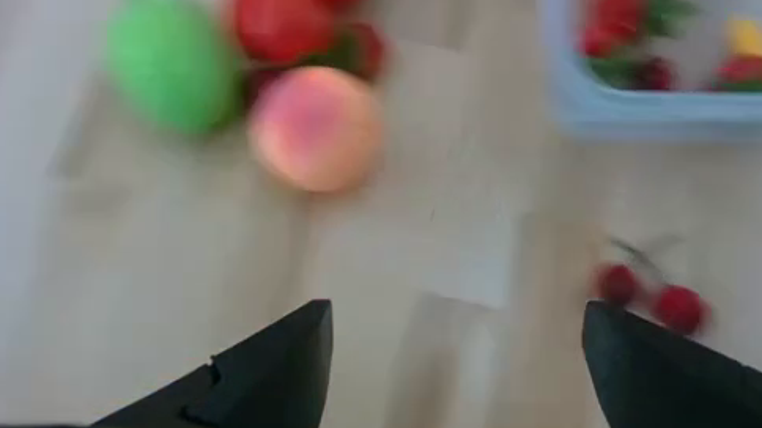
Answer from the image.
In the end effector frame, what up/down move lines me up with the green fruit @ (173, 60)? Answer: 5.1 centimetres up.
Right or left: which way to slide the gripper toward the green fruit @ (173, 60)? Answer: Left.
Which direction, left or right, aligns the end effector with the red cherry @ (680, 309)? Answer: Right.
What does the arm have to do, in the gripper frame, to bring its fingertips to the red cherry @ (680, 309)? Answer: 10.7 centimetres right, 5.2 centimetres down, 10.3 centimetres forward.
